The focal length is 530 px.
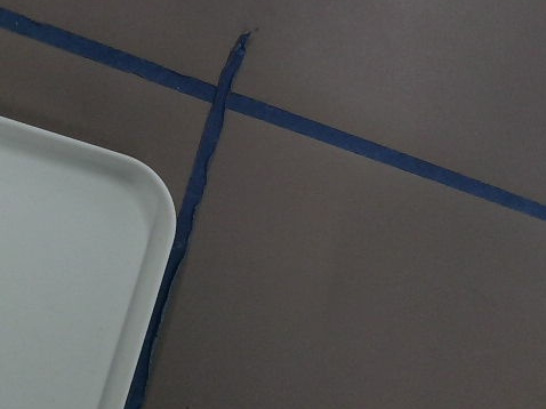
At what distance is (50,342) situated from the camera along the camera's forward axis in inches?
9.95

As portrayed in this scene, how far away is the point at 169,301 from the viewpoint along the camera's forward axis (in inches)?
10.84

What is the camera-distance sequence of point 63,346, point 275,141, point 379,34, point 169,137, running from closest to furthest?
point 63,346 < point 169,137 < point 275,141 < point 379,34

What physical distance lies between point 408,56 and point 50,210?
225mm

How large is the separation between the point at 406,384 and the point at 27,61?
0.28m

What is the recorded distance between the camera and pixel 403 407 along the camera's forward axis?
1.052ft

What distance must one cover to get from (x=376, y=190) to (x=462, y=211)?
0.199 ft

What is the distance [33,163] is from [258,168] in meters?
0.12

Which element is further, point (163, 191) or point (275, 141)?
point (275, 141)

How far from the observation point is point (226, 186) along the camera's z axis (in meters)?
0.29

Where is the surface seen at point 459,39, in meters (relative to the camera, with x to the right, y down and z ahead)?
(0.118, -0.105, 0.341)

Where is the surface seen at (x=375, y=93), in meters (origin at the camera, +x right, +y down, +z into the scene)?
(0.061, -0.067, 0.320)

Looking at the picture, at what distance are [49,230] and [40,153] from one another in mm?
38

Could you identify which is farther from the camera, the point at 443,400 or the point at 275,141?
the point at 443,400

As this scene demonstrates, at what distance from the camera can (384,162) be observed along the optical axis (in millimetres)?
321

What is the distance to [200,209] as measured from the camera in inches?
11.11

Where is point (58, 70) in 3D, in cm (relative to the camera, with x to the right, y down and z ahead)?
(-10.8, -6.7, 25.9)

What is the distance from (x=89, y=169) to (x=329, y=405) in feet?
0.60

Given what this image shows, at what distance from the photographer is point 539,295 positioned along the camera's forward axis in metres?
0.36

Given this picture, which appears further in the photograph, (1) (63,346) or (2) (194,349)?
(2) (194,349)

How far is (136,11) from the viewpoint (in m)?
0.27

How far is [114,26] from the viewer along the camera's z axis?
26.9cm

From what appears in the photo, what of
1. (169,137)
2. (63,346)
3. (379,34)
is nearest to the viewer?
(63,346)
